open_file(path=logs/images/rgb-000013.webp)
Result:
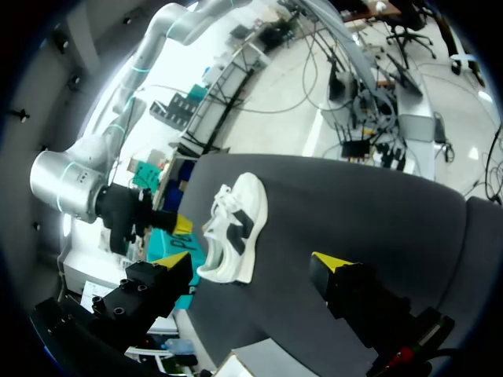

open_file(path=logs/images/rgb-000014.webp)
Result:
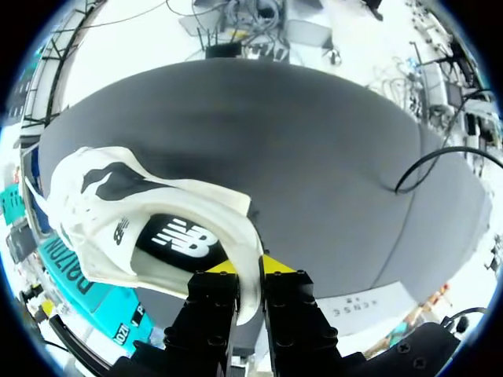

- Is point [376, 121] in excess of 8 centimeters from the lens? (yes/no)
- yes
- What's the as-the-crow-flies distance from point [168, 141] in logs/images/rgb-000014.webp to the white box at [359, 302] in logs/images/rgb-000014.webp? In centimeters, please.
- approximately 46.9 centimeters
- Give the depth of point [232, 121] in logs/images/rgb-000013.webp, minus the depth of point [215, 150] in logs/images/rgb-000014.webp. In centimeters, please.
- 281.1 centimeters
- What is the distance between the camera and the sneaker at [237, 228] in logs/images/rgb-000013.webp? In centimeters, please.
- approximately 35.9 centimeters
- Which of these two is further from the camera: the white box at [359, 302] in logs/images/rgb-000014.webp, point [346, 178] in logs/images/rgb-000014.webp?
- the white box at [359, 302] in logs/images/rgb-000014.webp
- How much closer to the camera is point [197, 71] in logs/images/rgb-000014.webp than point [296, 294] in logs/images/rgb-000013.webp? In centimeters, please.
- 10.0 centimeters
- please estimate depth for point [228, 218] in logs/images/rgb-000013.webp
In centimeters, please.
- approximately 35.6 centimeters
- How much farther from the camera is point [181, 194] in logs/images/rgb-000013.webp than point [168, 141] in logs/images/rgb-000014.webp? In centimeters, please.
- 251.6 centimeters
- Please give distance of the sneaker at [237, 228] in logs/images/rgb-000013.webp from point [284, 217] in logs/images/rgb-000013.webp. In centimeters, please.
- approximately 10.7 centimeters
